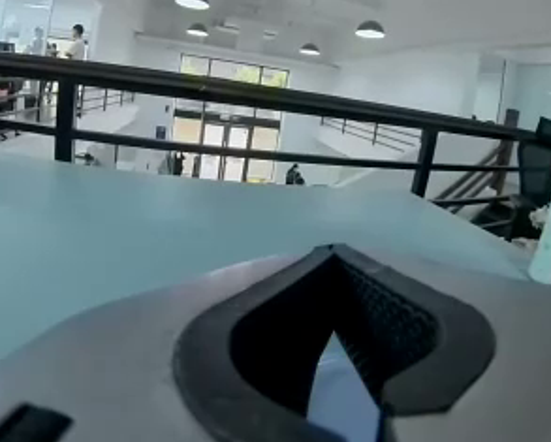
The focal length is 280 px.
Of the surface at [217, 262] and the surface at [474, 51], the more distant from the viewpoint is the surface at [474, 51].
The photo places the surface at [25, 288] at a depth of 281 mm.
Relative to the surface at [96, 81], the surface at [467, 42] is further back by 2747 mm.
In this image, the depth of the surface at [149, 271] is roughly 384 mm.
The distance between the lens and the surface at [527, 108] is 4011 mm.
